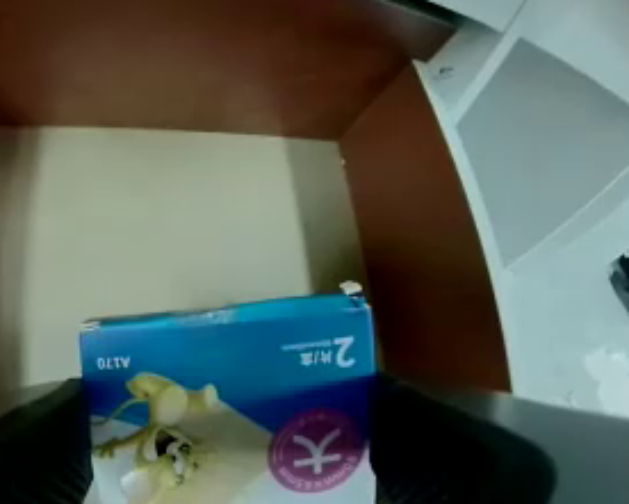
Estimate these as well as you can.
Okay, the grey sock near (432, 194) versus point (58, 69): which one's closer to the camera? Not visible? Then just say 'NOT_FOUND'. NOT_FOUND
Find the open drawer. Give the pixel, then the depth in centimetres. Not visible? Then just say 'NOT_FOUND'. (131, 238), 19.5 cm
Less than 30 cm from the camera: is that where point (117, 176) is? Return a boolean. True
